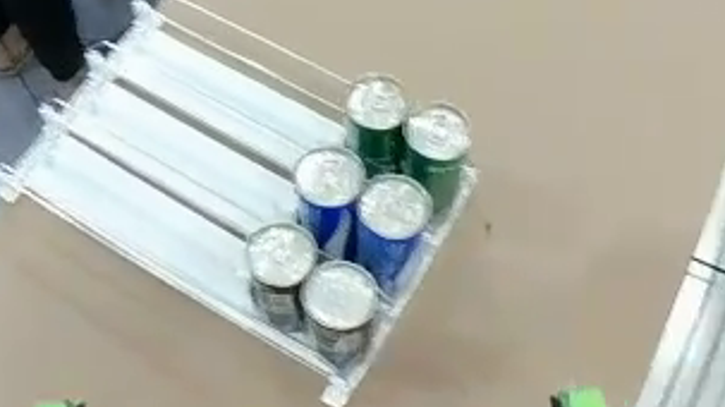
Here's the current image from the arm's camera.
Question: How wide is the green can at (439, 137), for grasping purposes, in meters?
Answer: roughly 0.047 m

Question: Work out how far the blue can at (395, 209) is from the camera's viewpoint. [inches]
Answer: Depth: 24.5 in.

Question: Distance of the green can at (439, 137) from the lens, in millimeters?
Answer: Its depth is about 651 mm.

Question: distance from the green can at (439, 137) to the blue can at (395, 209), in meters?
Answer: About 0.069 m apart.

